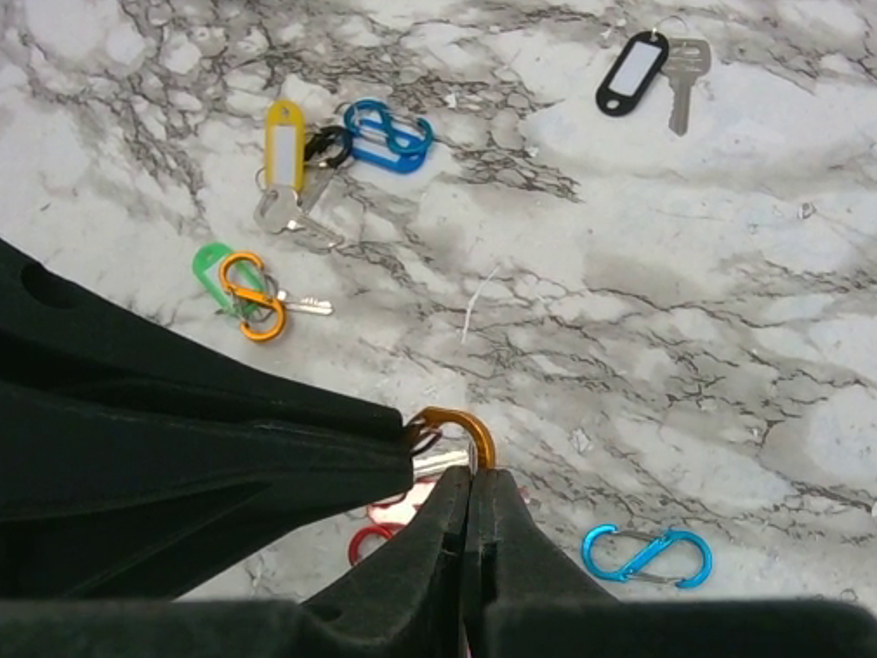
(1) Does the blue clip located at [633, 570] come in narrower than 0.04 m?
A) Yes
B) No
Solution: A
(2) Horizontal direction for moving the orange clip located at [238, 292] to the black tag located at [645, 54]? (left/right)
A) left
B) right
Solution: B
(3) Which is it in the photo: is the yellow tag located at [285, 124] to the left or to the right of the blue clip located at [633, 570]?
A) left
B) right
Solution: A
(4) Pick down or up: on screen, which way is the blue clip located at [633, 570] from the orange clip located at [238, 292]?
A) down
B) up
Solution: A
